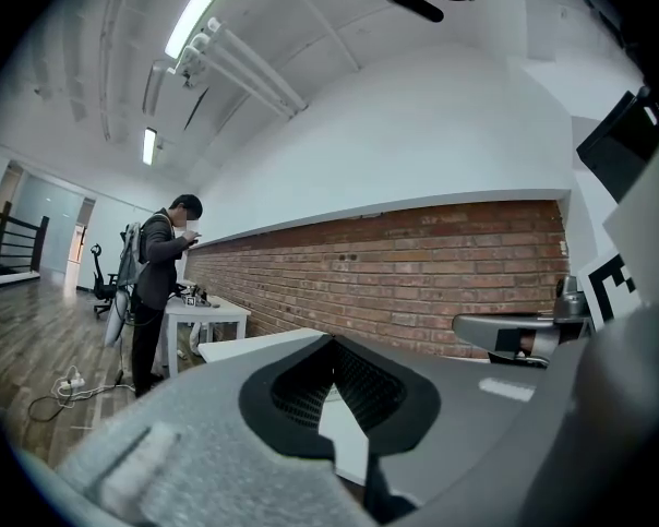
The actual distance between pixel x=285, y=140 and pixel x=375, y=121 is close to 36.4 inches.
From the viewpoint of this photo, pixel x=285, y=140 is 50.9 inches away.
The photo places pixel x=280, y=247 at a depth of 47.4 inches.
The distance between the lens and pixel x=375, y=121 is 30.3 inches.
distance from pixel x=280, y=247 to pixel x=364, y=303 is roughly 29.8 inches
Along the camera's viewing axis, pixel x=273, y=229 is 46.9 inches out.
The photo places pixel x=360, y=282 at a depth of 32.1 inches.
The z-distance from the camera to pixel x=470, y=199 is 20.4 inches.
